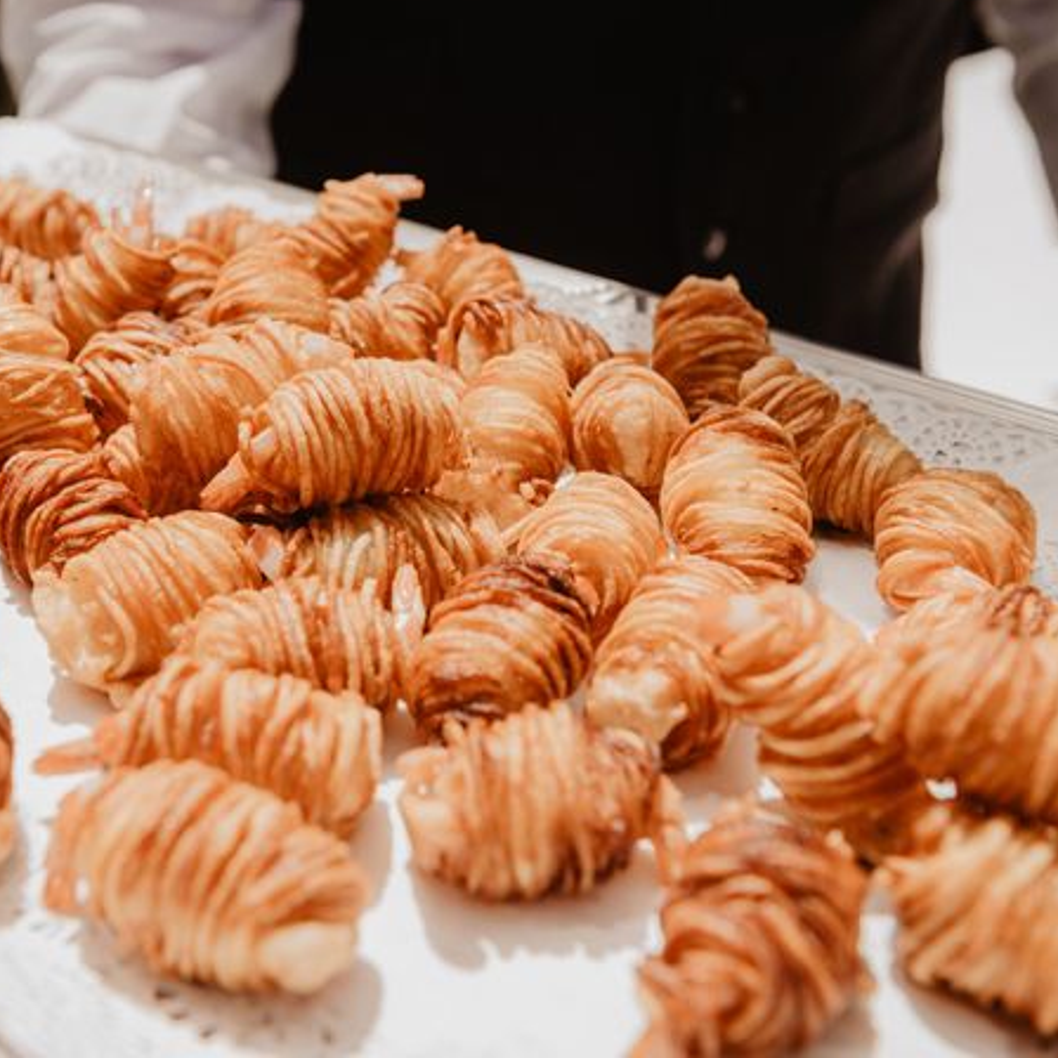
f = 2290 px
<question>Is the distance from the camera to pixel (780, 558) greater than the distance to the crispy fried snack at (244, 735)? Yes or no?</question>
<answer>yes</answer>
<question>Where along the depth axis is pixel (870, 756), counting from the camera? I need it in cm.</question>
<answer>about 47.6 centimetres</answer>
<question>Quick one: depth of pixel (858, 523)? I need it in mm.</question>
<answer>about 614 millimetres</answer>
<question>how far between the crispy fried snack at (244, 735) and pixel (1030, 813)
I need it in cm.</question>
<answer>about 16.0 centimetres</answer>
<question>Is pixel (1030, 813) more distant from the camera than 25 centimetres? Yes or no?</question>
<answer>yes</answer>
